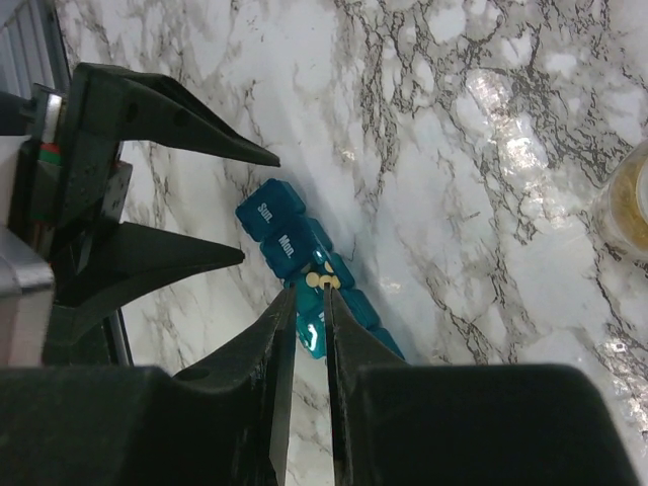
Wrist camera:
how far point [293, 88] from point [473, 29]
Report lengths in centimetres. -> ~12.5 cm
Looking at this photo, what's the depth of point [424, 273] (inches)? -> ~9.4 in
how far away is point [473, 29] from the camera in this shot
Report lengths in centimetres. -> ~22.6 cm
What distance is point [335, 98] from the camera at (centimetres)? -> ~26.9 cm
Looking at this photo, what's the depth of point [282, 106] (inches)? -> ~11.4 in
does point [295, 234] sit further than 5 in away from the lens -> yes
